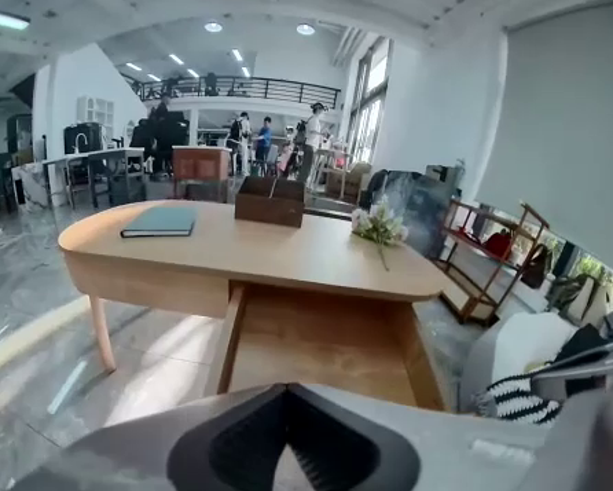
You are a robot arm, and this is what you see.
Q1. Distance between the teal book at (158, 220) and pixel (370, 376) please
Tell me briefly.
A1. The vector from the teal book at (158, 220) to pixel (370, 376) has a length of 0.559 m.

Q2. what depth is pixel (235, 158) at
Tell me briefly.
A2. Pixel (235, 158) has a depth from the camera of 4.327 m.

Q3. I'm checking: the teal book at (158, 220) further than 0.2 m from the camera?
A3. Yes

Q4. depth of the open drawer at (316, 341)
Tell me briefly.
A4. The depth of the open drawer at (316, 341) is 0.344 m.

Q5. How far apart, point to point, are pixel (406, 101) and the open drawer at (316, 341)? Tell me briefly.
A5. The 3D distance between pixel (406, 101) and the open drawer at (316, 341) comes to 3.495 m.

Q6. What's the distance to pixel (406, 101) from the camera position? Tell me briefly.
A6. Measured from the camera, pixel (406, 101) is 2.626 m away.

